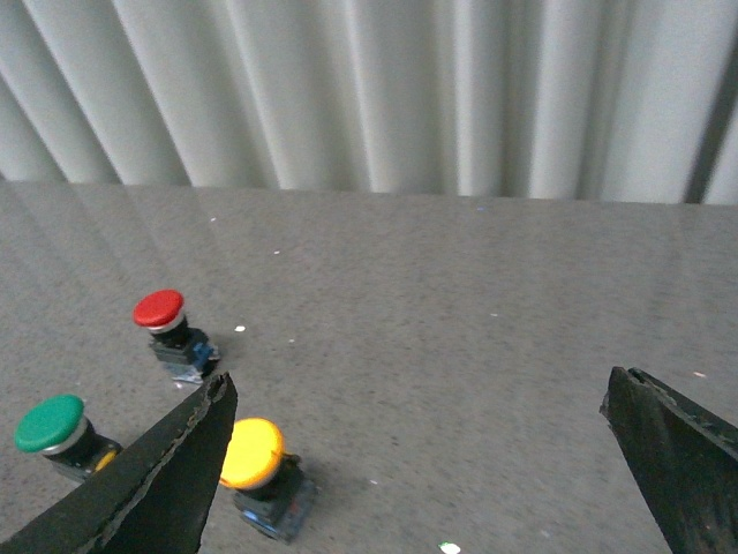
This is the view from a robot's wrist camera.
- What's the depth to the spot at pixel (550, 42)?
1: 62 inches
2: 33 inches
3: 17 inches
- 3
- The spot at pixel (159, 172) — depth?
1: 55 inches
2: 29 inches
- 2
- distance from camera to the spot at pixel (72, 256)?
1: 23 inches
2: 12 inches
- 1
